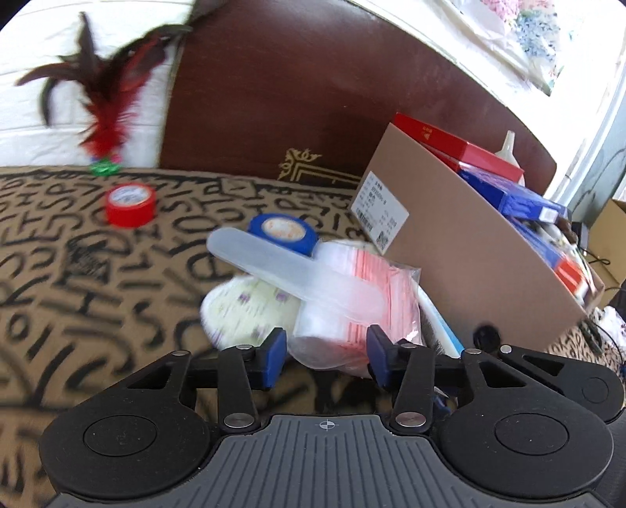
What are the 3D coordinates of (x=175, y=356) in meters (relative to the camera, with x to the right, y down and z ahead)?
(-0.052, 0.032, 0.089)

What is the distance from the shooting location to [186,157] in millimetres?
306

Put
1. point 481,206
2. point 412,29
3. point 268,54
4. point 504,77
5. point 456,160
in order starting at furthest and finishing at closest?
point 504,77 > point 412,29 > point 268,54 > point 456,160 > point 481,206

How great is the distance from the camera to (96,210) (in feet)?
0.647

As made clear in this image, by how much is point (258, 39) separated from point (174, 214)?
0.684ft

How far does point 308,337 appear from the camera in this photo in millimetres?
141

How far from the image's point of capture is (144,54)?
125 millimetres

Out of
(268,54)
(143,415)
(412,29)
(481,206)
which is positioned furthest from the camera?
(412,29)

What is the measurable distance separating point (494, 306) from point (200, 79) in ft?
1.168

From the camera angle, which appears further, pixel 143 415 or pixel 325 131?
pixel 325 131

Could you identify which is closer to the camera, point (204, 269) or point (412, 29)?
point (204, 269)

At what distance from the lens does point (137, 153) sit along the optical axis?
277 millimetres

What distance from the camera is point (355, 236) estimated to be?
319 mm

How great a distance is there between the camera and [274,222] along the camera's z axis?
9.63 inches

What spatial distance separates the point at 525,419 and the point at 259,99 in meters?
0.354

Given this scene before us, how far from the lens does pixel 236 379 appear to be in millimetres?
79

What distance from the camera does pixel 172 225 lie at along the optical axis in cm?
22.0

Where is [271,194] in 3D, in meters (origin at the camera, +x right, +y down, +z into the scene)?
(-0.060, -0.080, 0.319)

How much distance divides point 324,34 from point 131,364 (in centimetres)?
35.9

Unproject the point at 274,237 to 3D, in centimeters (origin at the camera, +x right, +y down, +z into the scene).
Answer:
(-3.9, -2.2, 22.6)

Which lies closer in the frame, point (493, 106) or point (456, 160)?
point (456, 160)

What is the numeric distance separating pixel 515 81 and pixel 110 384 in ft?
2.327

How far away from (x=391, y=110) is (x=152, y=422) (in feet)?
1.358
